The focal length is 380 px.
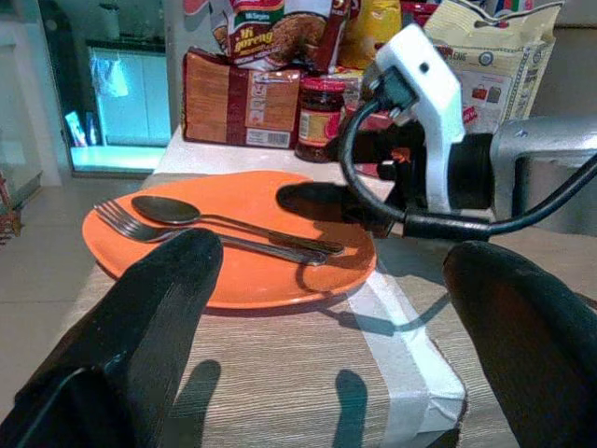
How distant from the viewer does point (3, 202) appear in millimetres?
1370

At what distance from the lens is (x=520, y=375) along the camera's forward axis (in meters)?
0.07

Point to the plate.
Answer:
(232, 270)

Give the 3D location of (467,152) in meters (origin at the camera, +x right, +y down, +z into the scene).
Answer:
(0.095, -0.041, 0.214)

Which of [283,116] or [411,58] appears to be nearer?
[411,58]

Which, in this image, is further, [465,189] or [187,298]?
[465,189]

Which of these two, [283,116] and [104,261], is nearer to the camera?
[104,261]

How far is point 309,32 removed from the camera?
0.50 m

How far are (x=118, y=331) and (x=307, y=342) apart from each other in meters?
0.18

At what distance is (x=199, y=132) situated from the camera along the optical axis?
554mm

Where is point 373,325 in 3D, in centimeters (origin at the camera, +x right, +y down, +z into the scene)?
(4.8, 6.6, 24.9)

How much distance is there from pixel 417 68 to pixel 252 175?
256 mm

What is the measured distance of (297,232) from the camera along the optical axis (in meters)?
0.33

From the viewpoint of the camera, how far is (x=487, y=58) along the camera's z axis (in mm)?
482

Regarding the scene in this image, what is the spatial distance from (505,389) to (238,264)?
0.22m

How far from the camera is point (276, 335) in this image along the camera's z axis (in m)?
0.23

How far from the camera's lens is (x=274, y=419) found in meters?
0.19

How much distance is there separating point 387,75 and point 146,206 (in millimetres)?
237
